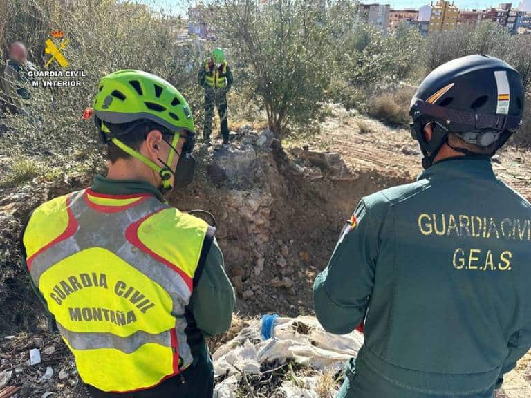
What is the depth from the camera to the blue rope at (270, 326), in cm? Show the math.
Edges: (272, 313), (264, 339)
Real span parallel to the image plane ≈ 24.2 cm
Apparent span = √((272 − 264)² + (339 − 313)²) = 27 px
Focal length ≈ 380 px
Distance = focal length × real span ÷ apparent span = 380 × 24.2 ÷ 27 = 340.6 cm
